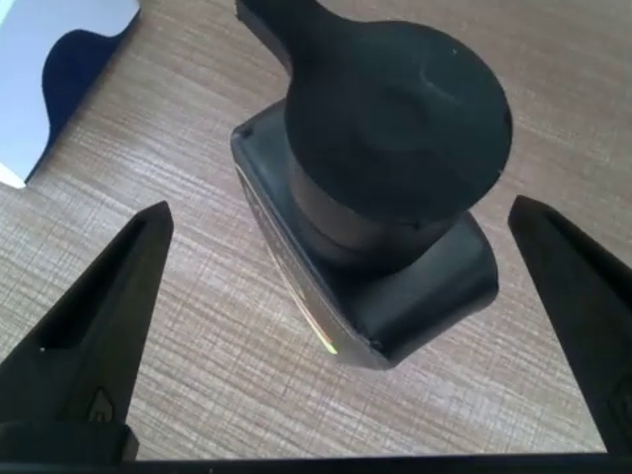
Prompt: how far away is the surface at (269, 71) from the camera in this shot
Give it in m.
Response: About 0.219m.

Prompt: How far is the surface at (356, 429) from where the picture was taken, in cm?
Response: About 17.0cm.

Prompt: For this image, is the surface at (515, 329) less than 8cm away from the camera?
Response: No.

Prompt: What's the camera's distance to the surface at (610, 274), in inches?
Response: About 3.5in.

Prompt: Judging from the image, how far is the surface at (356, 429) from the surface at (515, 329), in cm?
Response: About 8.1cm.

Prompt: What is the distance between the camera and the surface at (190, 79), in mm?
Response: About 215mm.

